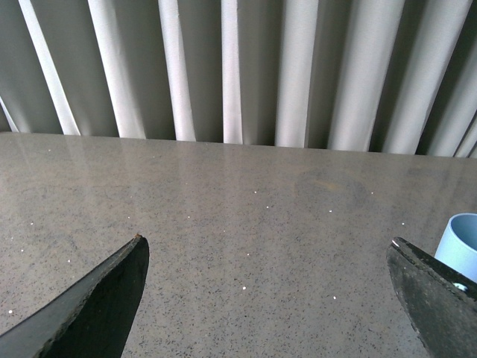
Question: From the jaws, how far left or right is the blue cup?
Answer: 9 in right

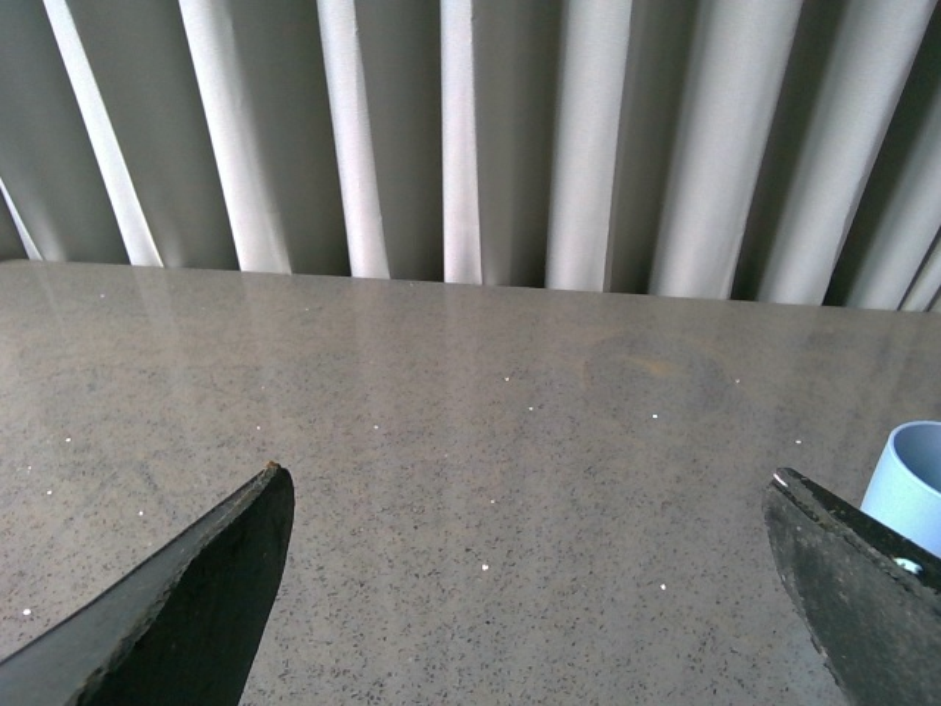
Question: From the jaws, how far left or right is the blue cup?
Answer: 9 in right

